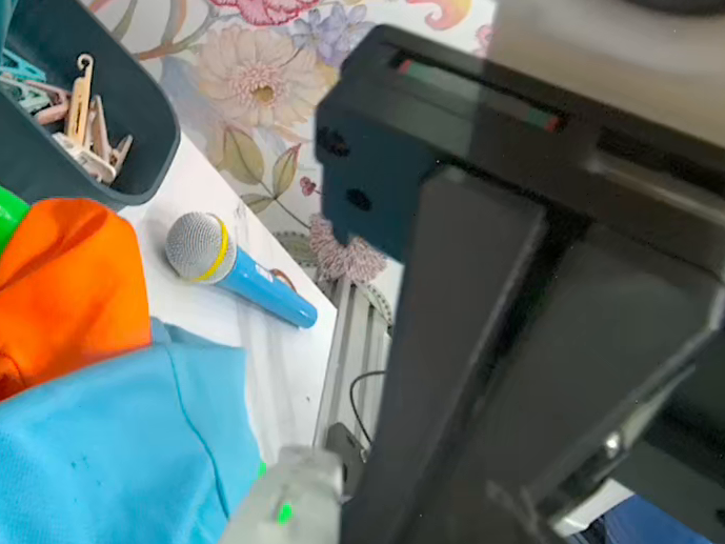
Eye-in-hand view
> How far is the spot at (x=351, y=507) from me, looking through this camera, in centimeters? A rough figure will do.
roughly 12 cm
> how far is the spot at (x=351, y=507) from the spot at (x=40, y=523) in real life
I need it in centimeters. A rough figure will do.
roughly 18 cm
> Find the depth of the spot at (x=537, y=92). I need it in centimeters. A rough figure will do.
roughly 14 cm
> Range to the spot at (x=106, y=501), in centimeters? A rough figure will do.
roughly 28 cm
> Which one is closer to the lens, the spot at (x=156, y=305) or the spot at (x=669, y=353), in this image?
the spot at (x=669, y=353)
